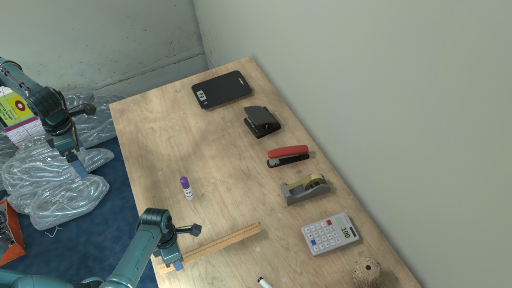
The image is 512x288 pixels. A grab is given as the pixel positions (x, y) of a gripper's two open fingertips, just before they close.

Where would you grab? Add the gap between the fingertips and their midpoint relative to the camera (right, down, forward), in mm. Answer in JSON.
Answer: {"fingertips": [[179, 192], [192, 179]], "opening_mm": 61, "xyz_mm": [-224, 133, 1337]}

